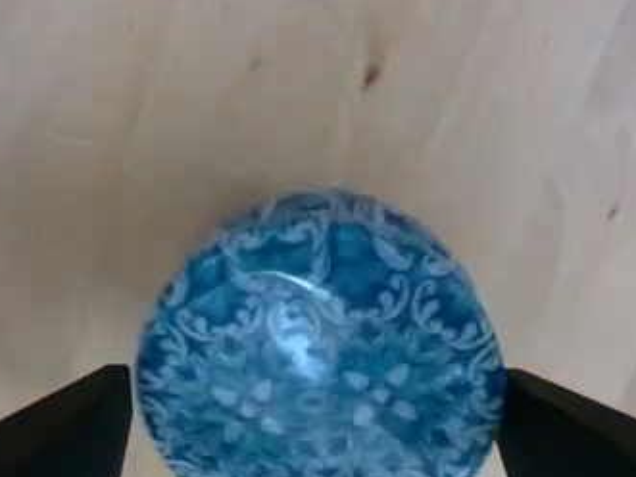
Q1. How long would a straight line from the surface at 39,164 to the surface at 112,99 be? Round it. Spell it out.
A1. two centimetres

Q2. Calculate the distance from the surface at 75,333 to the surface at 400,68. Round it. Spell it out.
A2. ten centimetres

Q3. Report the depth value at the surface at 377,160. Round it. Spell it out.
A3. fifteen centimetres

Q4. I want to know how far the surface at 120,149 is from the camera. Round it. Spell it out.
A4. thirteen centimetres

